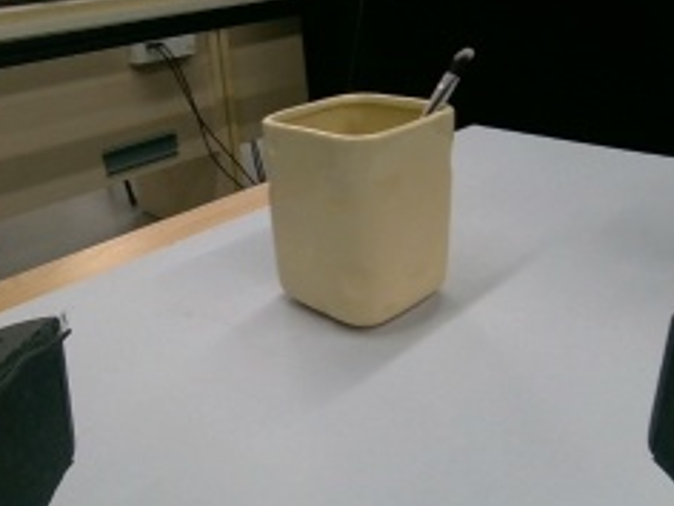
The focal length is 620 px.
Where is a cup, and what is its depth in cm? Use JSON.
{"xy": [355, 150], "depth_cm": 28.9}
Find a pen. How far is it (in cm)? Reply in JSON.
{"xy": [441, 98], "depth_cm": 32.7}
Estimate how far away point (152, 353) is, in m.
0.346
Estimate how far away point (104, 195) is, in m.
2.475
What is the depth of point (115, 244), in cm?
53.4
